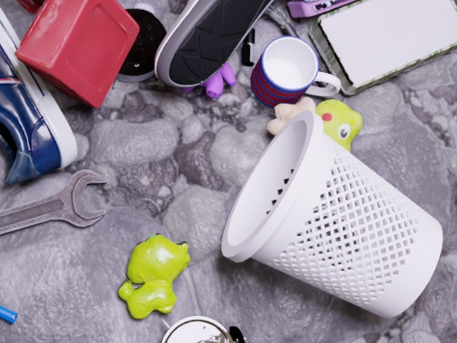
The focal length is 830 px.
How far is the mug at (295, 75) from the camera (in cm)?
108.1
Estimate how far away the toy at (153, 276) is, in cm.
98.5
